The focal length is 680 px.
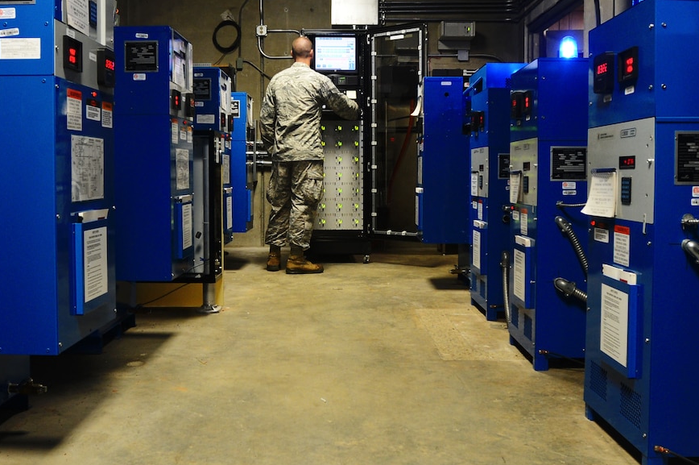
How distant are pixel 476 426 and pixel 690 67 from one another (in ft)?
5.34

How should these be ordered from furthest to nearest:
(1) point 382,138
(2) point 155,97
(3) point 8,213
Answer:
(1) point 382,138
(2) point 155,97
(3) point 8,213

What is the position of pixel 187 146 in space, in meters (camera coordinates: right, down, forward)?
(-1.03, -0.55, 4.21)

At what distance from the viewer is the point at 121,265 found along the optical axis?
13.0 feet

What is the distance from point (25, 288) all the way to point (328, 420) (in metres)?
1.36

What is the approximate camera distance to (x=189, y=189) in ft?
14.0

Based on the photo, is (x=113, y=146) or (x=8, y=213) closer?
(x=8, y=213)

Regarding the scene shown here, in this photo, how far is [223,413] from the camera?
9.89ft

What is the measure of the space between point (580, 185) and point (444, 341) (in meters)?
1.35

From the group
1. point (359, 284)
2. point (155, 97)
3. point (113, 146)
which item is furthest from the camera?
point (359, 284)

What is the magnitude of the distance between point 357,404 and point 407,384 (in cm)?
40

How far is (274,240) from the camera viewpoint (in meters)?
7.05

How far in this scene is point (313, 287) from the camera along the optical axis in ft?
19.7

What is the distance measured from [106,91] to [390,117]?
5.59 meters

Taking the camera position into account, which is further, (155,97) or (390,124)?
(390,124)

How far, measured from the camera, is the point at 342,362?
381cm

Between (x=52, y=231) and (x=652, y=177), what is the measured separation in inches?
83.2

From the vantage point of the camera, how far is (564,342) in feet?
12.0

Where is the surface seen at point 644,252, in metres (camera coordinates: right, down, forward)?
(1.06, 0.07, 2.50)

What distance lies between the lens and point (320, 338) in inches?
169

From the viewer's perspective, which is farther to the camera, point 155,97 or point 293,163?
point 293,163

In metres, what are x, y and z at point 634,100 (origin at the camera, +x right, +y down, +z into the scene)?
(1.04, -0.49, 2.53)

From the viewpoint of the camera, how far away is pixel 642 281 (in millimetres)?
2516
